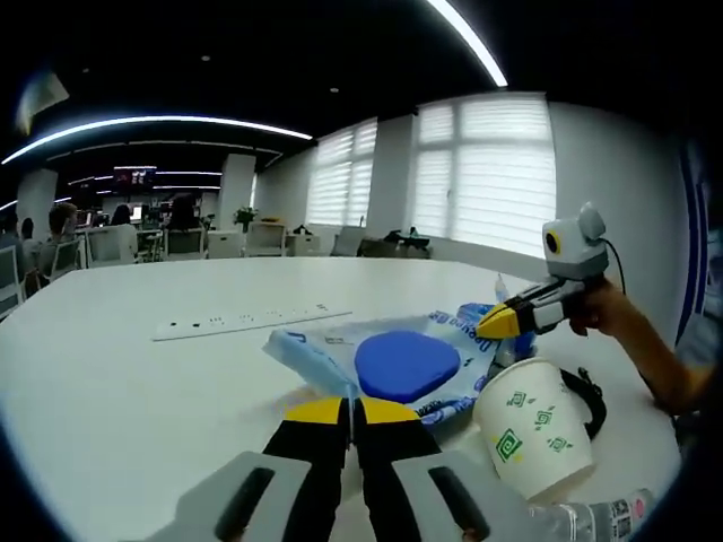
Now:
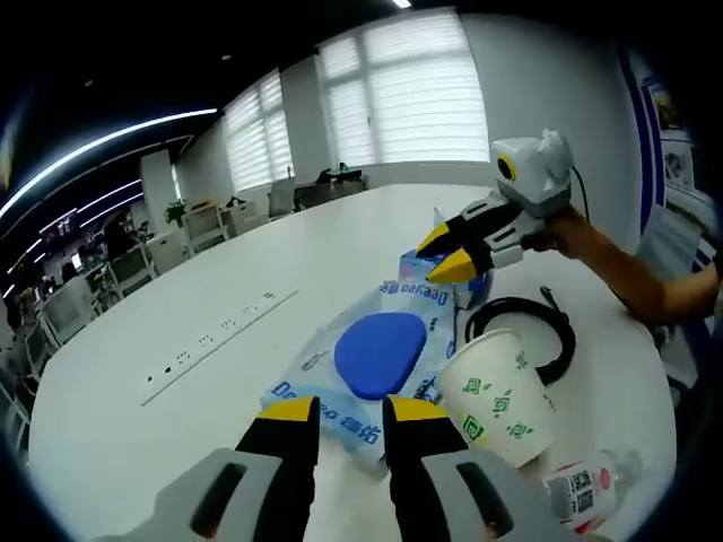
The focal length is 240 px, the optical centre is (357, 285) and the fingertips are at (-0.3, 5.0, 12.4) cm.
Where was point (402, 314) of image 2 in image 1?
[441, 342]
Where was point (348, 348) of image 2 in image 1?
[374, 349]
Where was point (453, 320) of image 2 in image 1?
[489, 366]
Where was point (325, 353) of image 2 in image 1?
[350, 344]
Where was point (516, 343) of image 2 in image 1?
[559, 374]
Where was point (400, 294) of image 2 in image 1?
[447, 325]
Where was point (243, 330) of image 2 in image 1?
[287, 323]
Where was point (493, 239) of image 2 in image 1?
[537, 300]
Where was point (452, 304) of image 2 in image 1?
[492, 354]
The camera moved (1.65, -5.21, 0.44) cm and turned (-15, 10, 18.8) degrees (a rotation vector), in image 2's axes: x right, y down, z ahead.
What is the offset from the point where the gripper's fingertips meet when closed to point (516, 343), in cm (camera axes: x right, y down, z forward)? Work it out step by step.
Match in image 1: (559, 374)
Lens distortion: noticeable, but triangulation still works here
Corrected for the turn = (559, 374) rotated by (15, -10, -18.8) degrees = (498, 250)
Disparity in y = 250 - 343 = -93 px
Pixels from centre = 250 - 285 = -35 px
Depth = (focal length × move down - pixels from centre × move ahead) / disparity = (240 × (-5.21) - (-35) × 0.44) / (-93) = (-1250.4 - (-15.4)) / (-93) = -1235 / (-93) = 13.3 cm
Right of the camera ≈ 10.8 cm
Down from the camera ≈ 3.9 cm
From the fingertips = (right, down, depth) - fingertips = (10.8, 3.9, 13.3) - (-0.3, 5.0, 12.4) = (11.1, -1.1, 0.9) cm
Is that point where the fingertips would close? no
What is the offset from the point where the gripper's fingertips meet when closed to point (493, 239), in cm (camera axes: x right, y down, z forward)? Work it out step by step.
Match in image 1: (537, 300)
Lens distortion: too large to triangulate
Estimated depth ≈ 20.0 cm
Right of the camera ≈ 12.9 cm
Down from the camera ≈ -4.4 cm
From the fingertips = (right, down, depth) - fingertips = (12.9, -4.4, 20.0) - (-0.3, 5.0, 12.4) = (13.2, -9.4, 7.6) cm
Is that point where the fingertips would close? no
